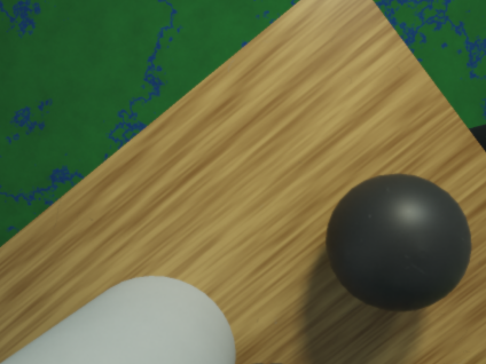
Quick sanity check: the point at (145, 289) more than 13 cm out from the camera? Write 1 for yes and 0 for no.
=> 1
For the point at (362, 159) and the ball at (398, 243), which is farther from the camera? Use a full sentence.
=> In terms of distance to the camera, between the point at (362, 159) and the ball at (398, 243) the larger belongs to the point at (362, 159).
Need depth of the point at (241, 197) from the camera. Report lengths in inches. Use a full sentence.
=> The point at (241, 197) is at a depth of 7.3 in.
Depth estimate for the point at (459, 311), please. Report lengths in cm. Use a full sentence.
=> Relative to the camera, the point at (459, 311) sits at a depth of 18.0 cm.
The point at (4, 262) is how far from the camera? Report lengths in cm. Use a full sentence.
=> The z-distance from the camera to the point at (4, 262) is 19.3 cm.
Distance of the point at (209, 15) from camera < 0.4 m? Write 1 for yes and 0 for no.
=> 0
